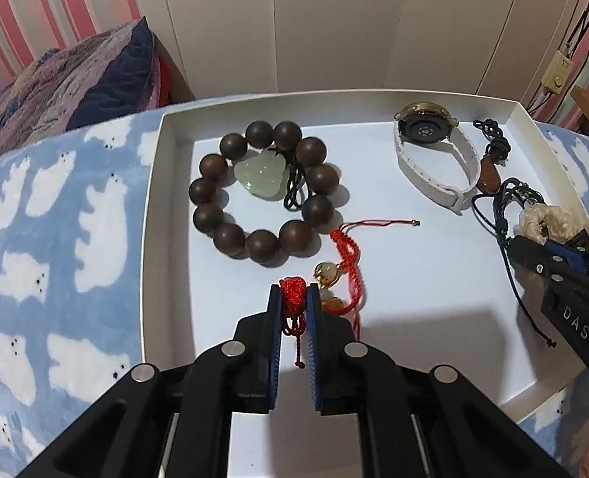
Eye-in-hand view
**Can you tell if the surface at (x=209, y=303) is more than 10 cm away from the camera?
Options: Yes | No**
Yes

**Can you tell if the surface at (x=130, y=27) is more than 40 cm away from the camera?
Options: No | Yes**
Yes

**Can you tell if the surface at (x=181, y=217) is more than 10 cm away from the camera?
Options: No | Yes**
Yes

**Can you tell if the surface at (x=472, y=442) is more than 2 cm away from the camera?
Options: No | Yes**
Yes

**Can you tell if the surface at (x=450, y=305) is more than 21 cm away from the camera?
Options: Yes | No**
No

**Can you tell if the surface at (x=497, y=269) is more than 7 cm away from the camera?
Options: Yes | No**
Yes

